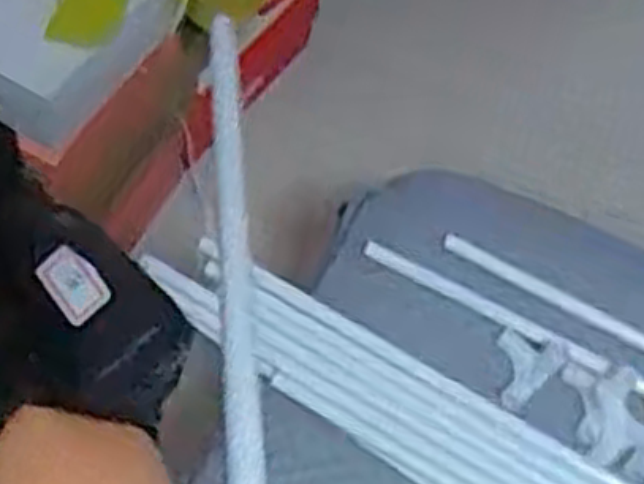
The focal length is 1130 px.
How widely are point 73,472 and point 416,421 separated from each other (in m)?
0.650

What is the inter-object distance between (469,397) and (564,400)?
8.3 centimetres

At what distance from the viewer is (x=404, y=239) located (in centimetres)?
105.0

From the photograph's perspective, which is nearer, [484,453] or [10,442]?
[10,442]

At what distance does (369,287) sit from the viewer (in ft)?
3.348

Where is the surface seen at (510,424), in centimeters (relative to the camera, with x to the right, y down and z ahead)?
(15.3, 15.0, 94.3)

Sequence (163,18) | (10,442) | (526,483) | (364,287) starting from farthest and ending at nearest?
(163,18)
(364,287)
(526,483)
(10,442)

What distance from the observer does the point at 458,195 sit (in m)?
1.110

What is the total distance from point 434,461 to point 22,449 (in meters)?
0.647

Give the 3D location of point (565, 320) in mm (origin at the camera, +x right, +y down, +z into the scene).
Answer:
(210, 68, 1003)

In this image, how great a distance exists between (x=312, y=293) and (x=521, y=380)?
0.193 metres

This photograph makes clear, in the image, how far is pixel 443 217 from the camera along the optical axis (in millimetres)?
1077

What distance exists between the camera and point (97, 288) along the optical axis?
0.996 ft

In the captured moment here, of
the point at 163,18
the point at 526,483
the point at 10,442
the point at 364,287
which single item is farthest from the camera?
the point at 163,18

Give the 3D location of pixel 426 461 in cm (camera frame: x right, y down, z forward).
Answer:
(8.4, 17.8, 92.7)

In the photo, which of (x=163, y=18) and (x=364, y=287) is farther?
(x=163, y=18)

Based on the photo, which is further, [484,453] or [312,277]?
[312,277]

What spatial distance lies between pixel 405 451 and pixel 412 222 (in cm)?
23.3

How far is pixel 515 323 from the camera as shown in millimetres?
1004

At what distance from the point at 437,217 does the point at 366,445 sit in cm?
24.9

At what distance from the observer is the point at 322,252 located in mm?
1035

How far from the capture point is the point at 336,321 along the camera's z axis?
0.981 meters

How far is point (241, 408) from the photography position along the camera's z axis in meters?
0.441
